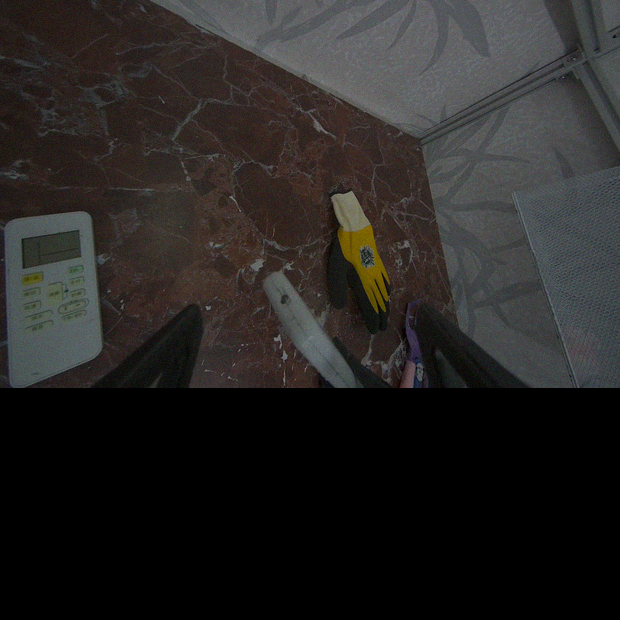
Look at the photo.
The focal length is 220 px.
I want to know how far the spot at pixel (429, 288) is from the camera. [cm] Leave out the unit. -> 54.2
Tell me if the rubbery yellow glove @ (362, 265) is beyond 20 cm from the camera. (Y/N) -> Y.
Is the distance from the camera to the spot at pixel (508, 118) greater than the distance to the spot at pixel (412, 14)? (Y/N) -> Y.
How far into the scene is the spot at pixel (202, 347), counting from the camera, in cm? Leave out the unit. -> 25.6
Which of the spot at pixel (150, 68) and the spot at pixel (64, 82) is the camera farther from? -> spot at pixel (150, 68)
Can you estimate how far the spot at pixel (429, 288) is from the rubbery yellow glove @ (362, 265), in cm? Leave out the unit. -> 26.8
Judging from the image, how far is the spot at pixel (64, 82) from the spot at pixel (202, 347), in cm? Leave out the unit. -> 32.9
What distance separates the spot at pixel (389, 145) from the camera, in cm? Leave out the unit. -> 61.5
